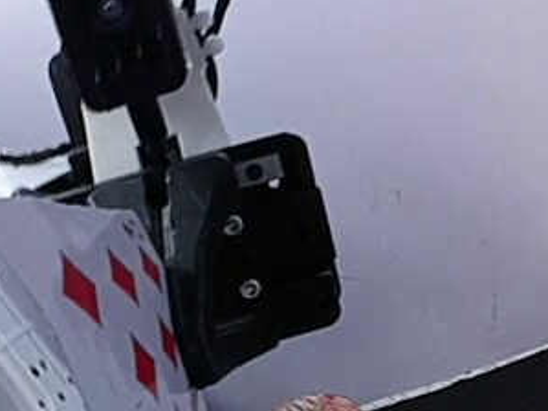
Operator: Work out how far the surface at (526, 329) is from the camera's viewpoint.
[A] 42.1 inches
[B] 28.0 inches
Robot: B
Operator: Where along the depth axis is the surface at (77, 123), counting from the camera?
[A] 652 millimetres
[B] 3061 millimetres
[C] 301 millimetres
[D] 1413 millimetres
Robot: C
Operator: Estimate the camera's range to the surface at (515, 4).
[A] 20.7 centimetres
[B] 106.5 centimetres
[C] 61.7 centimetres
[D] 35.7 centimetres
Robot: C
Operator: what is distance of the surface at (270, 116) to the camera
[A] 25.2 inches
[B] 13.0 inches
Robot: A
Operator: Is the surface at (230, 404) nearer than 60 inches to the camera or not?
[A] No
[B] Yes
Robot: B
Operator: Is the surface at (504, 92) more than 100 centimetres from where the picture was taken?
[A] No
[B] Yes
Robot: A
